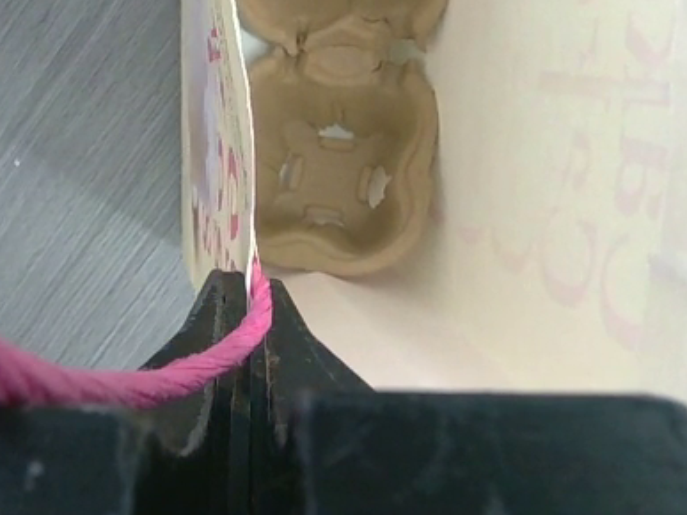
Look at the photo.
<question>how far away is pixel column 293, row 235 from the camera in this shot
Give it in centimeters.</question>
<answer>about 33.8 cm</answer>
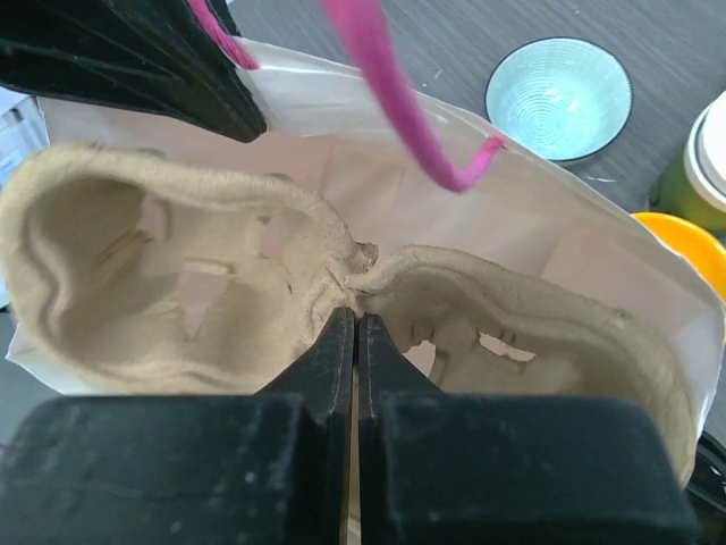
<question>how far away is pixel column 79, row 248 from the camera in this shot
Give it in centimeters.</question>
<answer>about 14.4 cm</answer>
